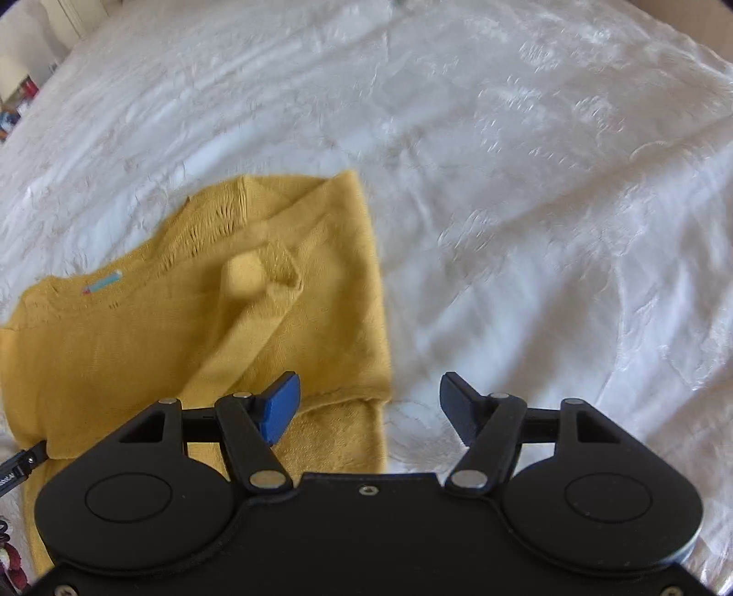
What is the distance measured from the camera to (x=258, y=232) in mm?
204

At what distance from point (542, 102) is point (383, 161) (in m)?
0.151

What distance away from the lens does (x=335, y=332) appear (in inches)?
6.92

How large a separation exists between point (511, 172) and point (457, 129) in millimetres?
54

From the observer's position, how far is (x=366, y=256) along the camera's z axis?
18.9 centimetres

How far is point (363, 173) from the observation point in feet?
0.699

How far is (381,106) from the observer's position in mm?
238

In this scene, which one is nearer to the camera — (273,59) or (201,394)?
(201,394)

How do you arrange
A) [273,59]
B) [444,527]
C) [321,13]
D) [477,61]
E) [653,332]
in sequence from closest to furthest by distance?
[444,527] → [653,332] → [477,61] → [273,59] → [321,13]

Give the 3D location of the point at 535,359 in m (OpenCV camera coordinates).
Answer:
(0.084, 0.029, 0.158)

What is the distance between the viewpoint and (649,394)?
13.7 centimetres

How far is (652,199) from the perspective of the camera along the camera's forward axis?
0.159 m

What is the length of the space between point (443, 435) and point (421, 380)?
0.097ft

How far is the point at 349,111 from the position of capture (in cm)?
24.1

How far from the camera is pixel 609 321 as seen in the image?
0.154 metres

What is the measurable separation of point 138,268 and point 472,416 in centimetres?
24.3

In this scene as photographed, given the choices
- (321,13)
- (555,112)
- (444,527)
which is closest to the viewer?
(444,527)

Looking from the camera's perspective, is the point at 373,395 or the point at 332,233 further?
the point at 332,233

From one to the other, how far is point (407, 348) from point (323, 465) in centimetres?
7.2

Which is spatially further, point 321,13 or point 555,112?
point 321,13

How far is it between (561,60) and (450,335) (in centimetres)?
31.9

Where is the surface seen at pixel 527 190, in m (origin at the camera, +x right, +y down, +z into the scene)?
(0.099, -0.071, 0.191)

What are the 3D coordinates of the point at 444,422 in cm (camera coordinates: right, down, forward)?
(3.5, 5.7, 15.5)
